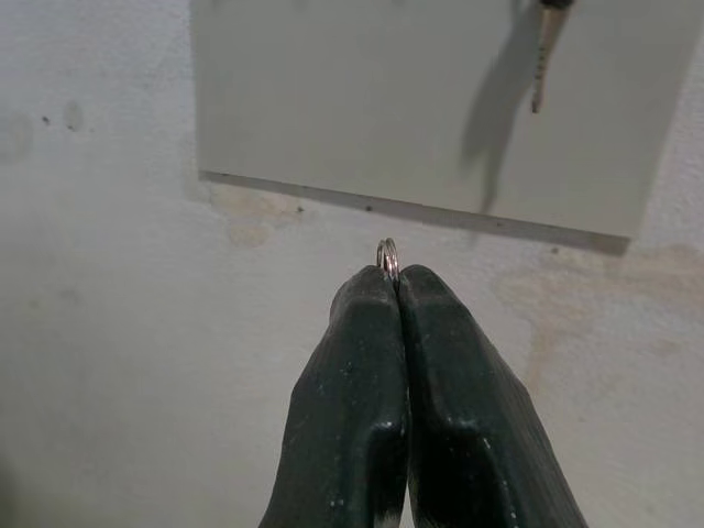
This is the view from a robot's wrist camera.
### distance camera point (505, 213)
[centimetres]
I'd estimate 25.0 centimetres.

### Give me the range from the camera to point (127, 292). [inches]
The camera is 16.4 inches from point (127, 292).

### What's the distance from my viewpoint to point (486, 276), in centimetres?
Close to 26.7 centimetres.

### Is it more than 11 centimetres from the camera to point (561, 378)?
yes

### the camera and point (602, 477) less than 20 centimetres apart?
no

